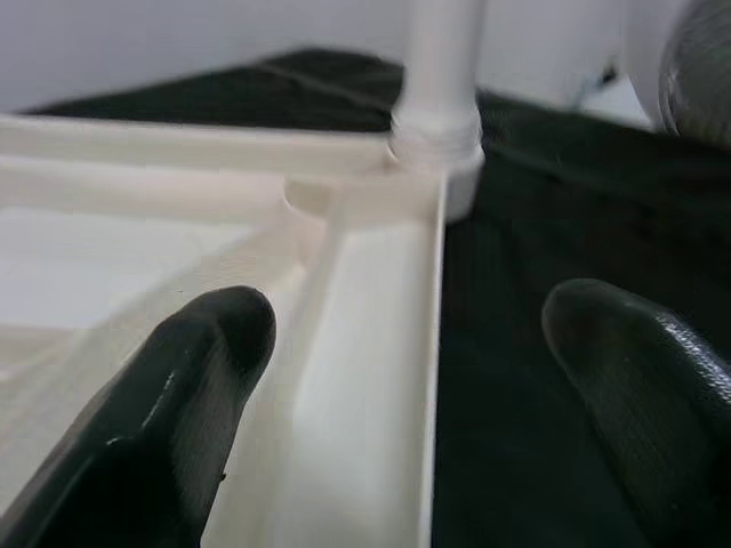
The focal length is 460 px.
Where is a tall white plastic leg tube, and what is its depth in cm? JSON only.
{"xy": [438, 126], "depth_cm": 24.3}
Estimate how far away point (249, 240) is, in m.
0.241
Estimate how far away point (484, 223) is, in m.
0.262
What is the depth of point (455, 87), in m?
0.237
